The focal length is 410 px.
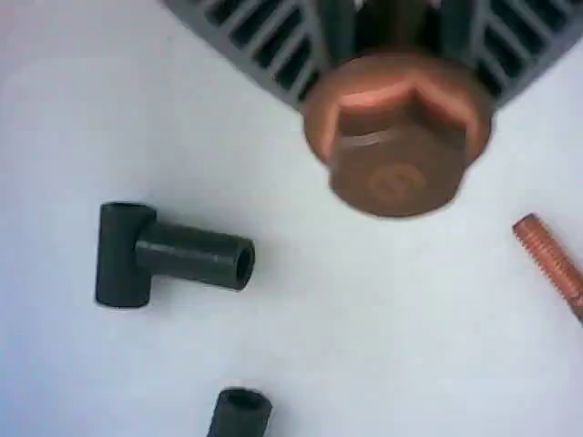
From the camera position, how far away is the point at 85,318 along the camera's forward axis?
0.24 metres

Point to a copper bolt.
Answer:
(396, 137)

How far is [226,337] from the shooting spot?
0.854ft

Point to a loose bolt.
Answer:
[551, 264]

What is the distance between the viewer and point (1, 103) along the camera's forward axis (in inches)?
9.83
